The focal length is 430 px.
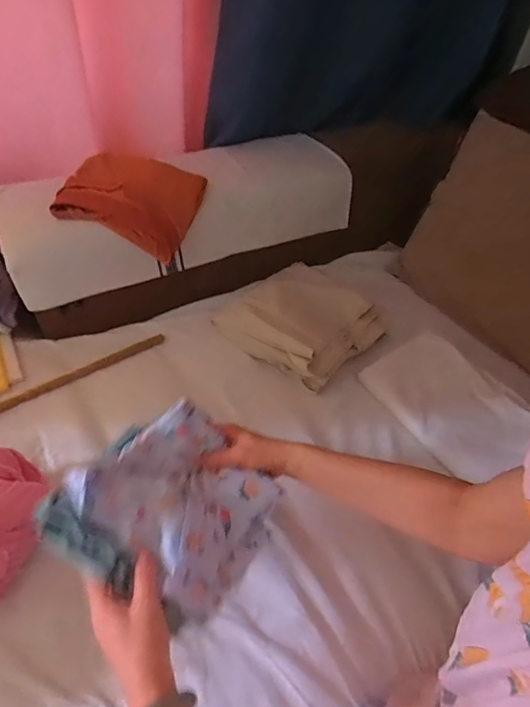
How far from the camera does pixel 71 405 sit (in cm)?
69.2

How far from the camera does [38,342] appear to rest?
2.463 feet

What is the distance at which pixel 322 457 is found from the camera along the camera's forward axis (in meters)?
0.546

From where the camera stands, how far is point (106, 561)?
0.425 metres

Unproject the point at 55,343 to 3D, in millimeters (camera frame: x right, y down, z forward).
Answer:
(-372, -19, 765)

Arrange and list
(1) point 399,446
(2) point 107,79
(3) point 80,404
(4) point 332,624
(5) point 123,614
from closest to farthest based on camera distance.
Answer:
(5) point 123,614, (4) point 332,624, (3) point 80,404, (1) point 399,446, (2) point 107,79

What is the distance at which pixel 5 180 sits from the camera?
85.7 cm

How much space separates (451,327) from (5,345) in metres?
0.898

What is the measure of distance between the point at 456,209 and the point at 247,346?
0.643 meters

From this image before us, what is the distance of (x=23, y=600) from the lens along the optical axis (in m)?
0.520

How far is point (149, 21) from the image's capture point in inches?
31.54

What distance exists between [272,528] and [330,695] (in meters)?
0.199

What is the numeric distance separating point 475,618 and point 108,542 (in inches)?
14.14

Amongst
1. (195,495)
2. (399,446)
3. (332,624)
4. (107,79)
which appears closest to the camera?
(195,495)

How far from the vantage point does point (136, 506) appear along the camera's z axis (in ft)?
1.530

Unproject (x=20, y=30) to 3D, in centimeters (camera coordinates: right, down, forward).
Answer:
(-39.1, -51.8, 69.1)

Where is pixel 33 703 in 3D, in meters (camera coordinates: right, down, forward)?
(-0.245, 0.371, 0.456)

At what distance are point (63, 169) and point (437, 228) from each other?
2.895 feet

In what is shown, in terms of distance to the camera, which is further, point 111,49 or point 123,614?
point 111,49

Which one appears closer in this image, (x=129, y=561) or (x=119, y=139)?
(x=129, y=561)

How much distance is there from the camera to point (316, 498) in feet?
2.111

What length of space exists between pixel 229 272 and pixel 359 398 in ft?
1.191

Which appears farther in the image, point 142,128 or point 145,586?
point 142,128
